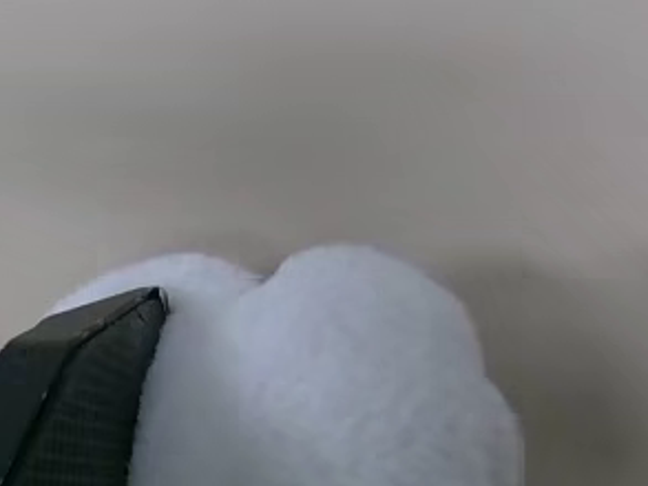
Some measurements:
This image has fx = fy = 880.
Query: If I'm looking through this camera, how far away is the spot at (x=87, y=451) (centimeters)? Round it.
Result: 8 centimeters
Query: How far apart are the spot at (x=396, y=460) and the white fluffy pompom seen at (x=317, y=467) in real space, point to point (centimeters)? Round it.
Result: 1 centimeter
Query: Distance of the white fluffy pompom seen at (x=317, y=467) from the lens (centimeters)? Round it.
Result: 9 centimeters
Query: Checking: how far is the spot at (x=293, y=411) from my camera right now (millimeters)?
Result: 91 millimeters
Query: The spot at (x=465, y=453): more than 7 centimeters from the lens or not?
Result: yes
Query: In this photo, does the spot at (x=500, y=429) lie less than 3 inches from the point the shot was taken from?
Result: no
